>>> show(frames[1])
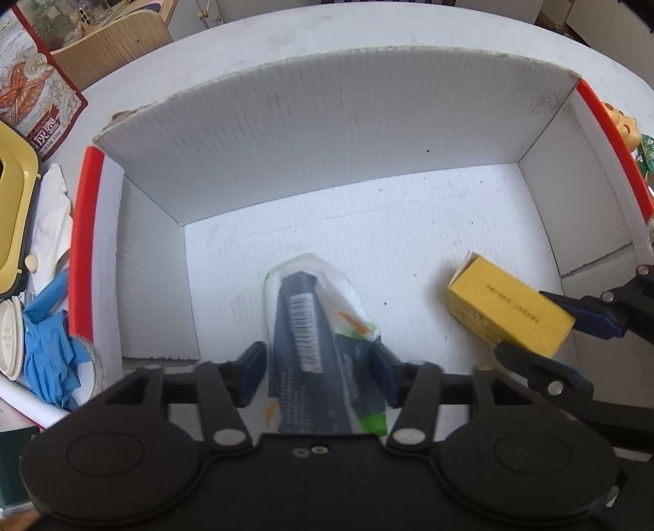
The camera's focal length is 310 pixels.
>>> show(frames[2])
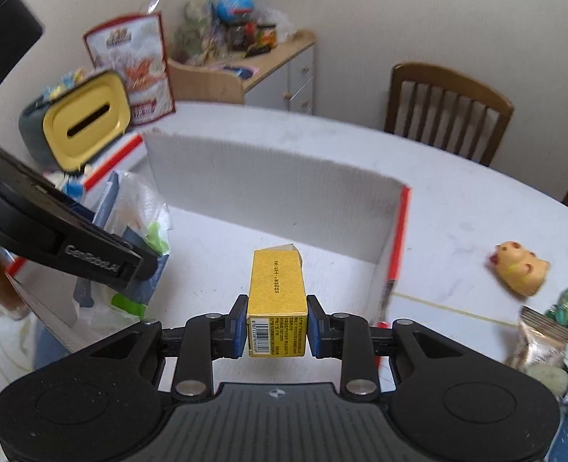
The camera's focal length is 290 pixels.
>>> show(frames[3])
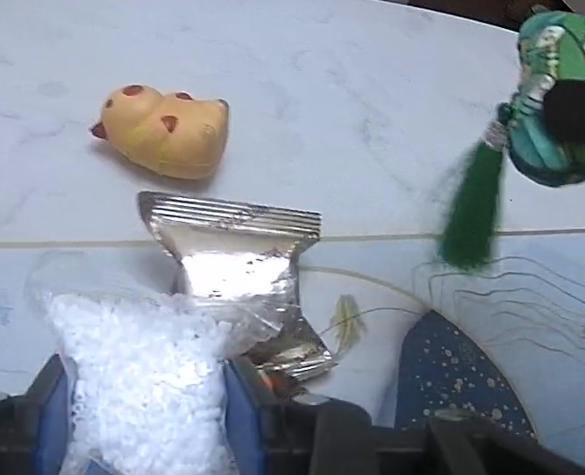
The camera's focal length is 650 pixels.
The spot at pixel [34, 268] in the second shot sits 186 millimetres from the camera.
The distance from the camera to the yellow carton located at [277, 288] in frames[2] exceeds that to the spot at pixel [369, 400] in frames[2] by 77 millimetres.
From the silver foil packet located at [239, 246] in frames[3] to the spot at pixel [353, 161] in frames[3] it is 157 millimetres.
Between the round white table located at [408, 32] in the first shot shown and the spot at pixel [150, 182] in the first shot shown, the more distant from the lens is the round white table located at [408, 32] in the first shot shown.
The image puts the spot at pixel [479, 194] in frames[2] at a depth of 375 millimetres.
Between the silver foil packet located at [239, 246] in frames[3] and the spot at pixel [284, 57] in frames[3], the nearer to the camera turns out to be the silver foil packet located at [239, 246] in frames[3].
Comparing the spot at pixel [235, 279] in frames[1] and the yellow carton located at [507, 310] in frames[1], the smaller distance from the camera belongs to the yellow carton located at [507, 310] in frames[1].
